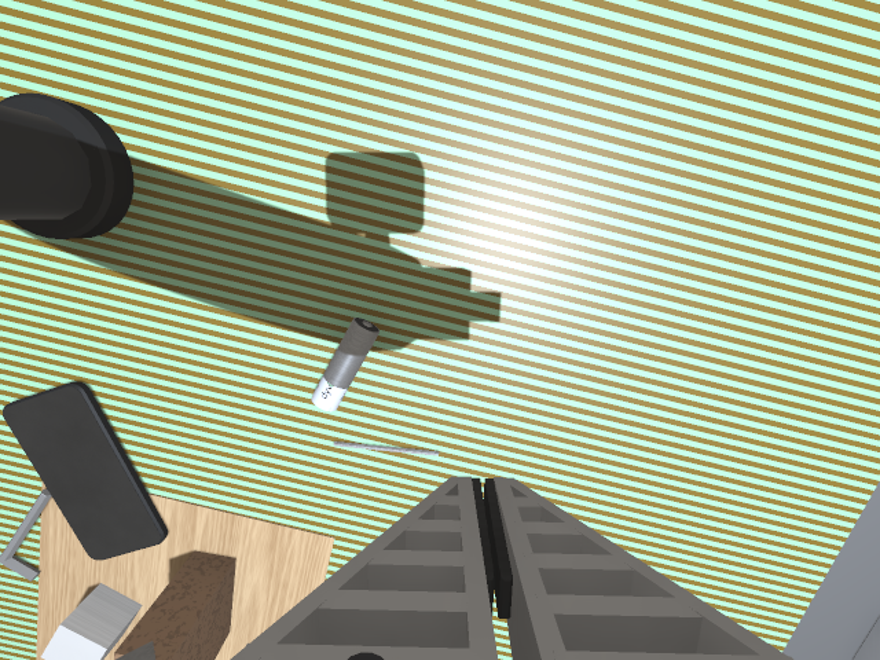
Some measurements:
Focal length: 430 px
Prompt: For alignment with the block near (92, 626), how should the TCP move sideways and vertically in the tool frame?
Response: Left: 29.7 cm and down: 25.5 cm.

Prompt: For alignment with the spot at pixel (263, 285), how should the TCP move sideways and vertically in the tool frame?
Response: Left: 14.1 cm and up: 2.2 cm.

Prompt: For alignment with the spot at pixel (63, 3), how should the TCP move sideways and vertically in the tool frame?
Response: Left: 25.1 cm and up: 20.2 cm.

